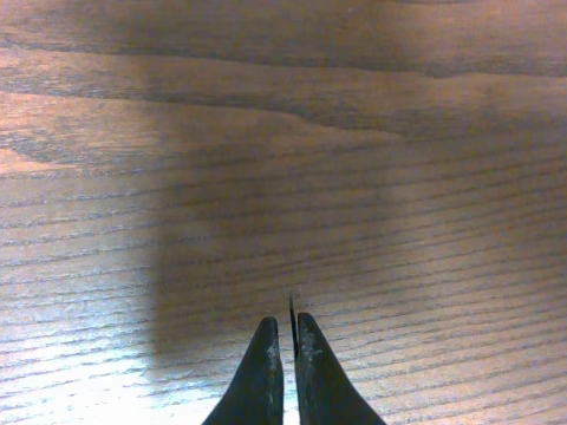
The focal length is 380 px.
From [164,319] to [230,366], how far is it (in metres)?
0.025

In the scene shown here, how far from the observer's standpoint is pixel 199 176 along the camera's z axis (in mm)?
119

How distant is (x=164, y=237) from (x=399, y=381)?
8.9 cm

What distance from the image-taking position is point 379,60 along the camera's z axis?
130 mm

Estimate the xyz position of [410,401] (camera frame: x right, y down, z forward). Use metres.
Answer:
(0.042, 0.062, 0.126)

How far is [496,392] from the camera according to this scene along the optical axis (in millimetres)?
130

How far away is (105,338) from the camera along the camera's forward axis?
0.370 feet

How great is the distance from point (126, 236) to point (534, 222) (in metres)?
0.137

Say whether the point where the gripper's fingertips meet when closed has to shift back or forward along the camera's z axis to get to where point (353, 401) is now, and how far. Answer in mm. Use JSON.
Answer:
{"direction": "back", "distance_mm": 37}

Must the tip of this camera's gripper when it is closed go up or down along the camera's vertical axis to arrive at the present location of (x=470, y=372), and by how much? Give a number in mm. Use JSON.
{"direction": "down", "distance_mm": 19}

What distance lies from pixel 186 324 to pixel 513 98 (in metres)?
0.136

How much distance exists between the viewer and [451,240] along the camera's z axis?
0.427ft

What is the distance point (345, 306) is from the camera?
0.124m

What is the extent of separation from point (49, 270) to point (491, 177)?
5.76 inches

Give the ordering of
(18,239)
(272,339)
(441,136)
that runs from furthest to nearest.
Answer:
1. (441,136)
2. (18,239)
3. (272,339)

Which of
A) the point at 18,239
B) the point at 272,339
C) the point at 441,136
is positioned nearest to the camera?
the point at 272,339

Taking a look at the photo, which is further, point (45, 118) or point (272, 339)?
point (45, 118)

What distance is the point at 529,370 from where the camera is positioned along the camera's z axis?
132 mm

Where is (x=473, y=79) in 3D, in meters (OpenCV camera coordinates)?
(0.067, -0.047, 0.134)

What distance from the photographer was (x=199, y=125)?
0.120m

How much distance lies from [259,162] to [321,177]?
21mm

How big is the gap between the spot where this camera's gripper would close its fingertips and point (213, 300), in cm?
3.1

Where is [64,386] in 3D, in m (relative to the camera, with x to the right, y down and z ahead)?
(-0.064, 0.051, 0.110)

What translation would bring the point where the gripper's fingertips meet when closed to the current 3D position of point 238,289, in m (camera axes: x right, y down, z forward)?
(-0.013, -0.010, 0.024)

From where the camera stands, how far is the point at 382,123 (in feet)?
0.422

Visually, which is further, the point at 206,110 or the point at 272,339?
the point at 206,110

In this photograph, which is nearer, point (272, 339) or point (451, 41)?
point (272, 339)
